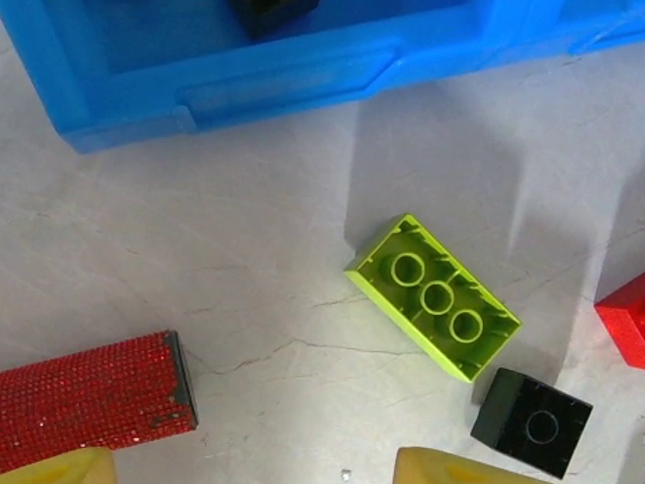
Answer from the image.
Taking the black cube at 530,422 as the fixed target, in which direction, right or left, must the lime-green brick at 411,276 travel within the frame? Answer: Right.
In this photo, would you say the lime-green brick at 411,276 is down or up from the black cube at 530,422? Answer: Up.
